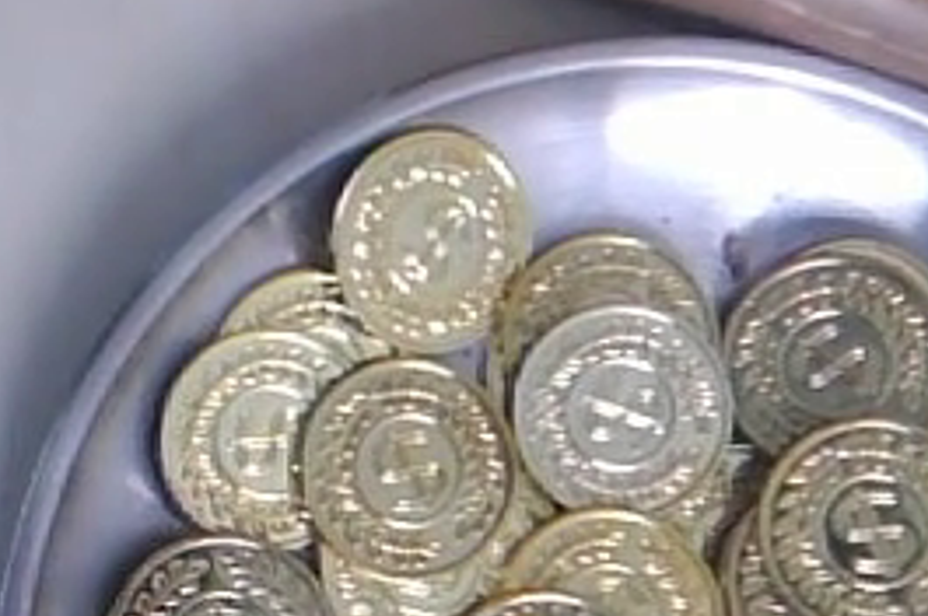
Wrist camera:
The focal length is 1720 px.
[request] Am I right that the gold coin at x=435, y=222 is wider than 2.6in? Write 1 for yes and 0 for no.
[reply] 0
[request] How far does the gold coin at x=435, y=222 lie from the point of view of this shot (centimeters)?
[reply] 26.9cm
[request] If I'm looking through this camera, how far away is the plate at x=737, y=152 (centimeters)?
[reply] 27.6cm
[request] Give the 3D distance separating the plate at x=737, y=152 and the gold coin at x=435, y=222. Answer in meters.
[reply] 0.051m
